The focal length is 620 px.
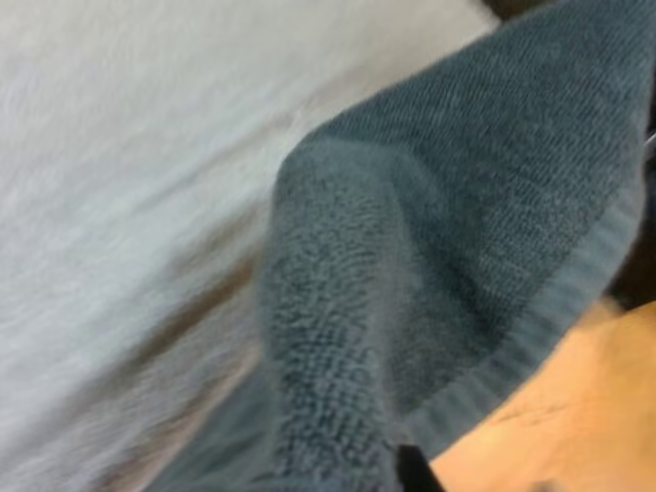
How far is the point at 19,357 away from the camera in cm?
31.2

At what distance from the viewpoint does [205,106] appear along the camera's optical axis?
395 mm

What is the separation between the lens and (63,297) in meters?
0.328

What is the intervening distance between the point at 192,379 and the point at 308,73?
22.4 cm

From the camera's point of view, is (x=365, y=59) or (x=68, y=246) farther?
(x=365, y=59)

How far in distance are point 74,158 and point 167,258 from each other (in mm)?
76

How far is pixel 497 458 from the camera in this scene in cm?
40.8

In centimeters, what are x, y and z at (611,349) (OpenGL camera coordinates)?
(20.2, -7.0, -47.4)

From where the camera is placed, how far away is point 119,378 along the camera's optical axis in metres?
0.328

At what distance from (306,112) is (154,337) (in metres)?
0.183

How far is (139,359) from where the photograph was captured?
335mm

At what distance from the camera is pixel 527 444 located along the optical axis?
1.378 ft

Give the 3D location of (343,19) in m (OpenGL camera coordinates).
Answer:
(0.000, 0.176, -0.467)

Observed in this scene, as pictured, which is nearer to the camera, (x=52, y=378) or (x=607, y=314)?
(x=52, y=378)

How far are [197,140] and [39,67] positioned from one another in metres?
0.095

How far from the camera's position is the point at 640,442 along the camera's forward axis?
0.459 meters

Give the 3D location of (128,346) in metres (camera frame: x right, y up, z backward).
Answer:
(-0.114, -0.048, -0.334)

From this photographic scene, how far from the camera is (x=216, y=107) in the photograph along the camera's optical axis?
39.8 cm

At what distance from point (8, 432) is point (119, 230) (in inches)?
4.57

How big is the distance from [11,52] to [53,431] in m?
0.211
